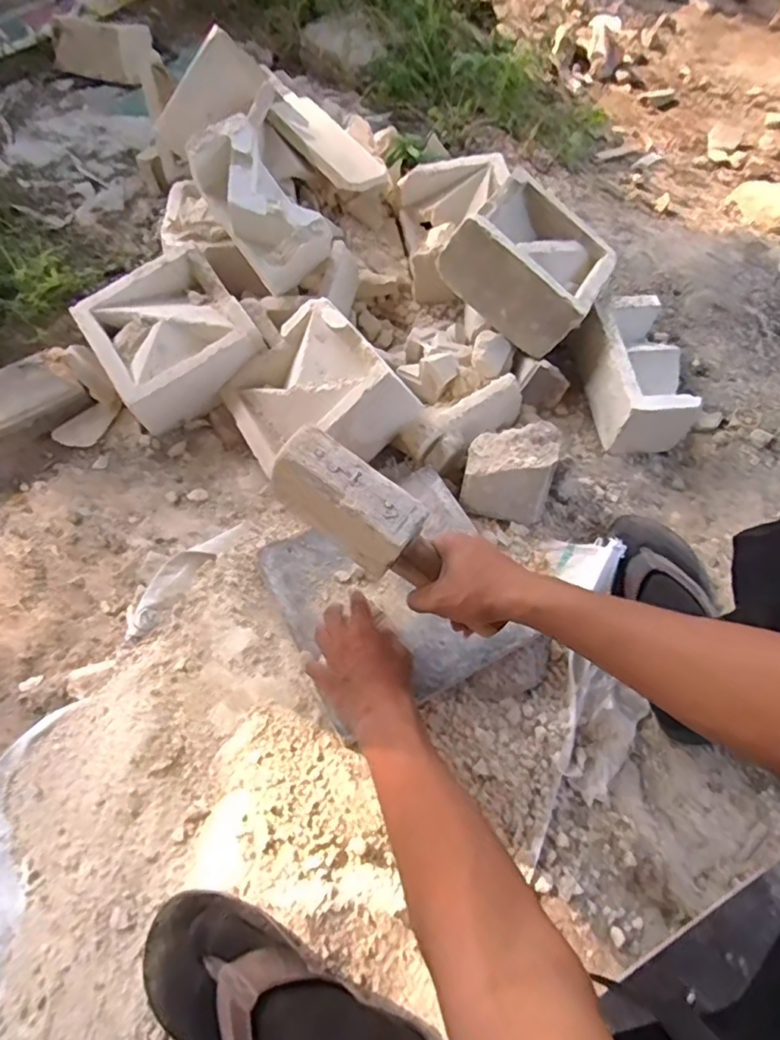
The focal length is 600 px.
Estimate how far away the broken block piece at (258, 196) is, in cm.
82.9
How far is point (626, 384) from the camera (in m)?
0.803
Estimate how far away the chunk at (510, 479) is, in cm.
77.2
